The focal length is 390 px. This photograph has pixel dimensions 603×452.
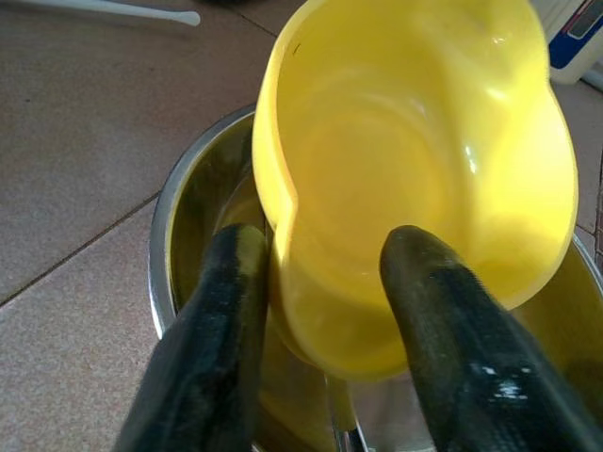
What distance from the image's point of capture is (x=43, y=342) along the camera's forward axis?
117 mm

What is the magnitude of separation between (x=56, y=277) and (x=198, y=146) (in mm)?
66

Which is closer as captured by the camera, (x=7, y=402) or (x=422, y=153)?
(x=7, y=402)

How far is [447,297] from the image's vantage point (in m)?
0.07

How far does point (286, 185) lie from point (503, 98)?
11.8cm

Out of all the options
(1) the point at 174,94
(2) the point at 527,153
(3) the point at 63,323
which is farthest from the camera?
(1) the point at 174,94

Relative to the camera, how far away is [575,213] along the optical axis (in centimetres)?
13.4

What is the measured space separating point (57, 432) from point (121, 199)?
0.274 feet

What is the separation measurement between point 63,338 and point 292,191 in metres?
0.09

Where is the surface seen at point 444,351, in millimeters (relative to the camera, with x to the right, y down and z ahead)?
(23, 21, 62)

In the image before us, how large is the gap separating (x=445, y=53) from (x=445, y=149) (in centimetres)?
4.0

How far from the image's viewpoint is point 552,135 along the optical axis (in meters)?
0.14

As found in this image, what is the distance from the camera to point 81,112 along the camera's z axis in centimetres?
17.3

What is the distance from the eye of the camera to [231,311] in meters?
0.06

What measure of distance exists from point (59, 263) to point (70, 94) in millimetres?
90

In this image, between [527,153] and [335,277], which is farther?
[527,153]

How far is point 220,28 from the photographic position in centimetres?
23.9

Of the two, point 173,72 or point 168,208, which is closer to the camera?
point 168,208

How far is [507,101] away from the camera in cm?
15.5

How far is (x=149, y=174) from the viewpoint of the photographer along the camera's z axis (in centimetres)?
16.3

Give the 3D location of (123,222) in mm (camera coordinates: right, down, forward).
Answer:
(-71, -1, 147)

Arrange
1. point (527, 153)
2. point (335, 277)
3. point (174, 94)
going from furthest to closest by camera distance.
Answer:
point (174, 94) > point (527, 153) > point (335, 277)

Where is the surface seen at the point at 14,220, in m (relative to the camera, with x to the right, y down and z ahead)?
(-0.106, -0.002, 0.137)
